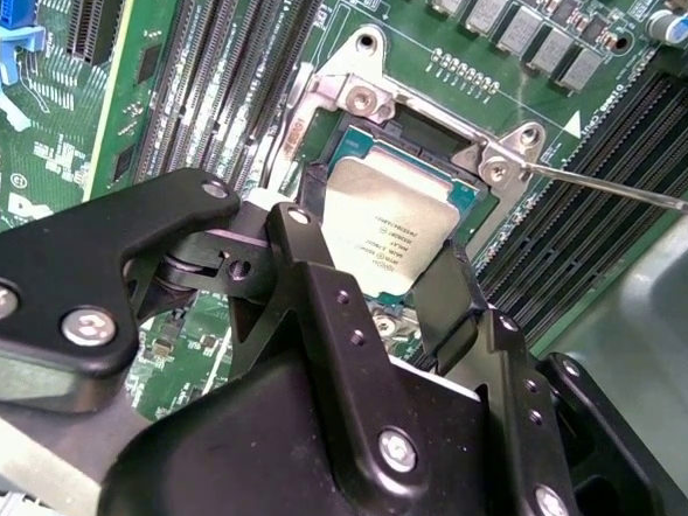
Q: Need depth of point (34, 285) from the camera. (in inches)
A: about 2.4 in
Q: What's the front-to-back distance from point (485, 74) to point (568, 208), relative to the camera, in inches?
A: about 0.8 in
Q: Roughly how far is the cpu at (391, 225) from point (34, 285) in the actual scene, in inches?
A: about 4.1 in
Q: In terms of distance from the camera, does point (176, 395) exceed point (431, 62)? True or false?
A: true
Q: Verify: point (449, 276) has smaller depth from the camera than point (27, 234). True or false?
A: false
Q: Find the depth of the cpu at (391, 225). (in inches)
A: about 5.8 in
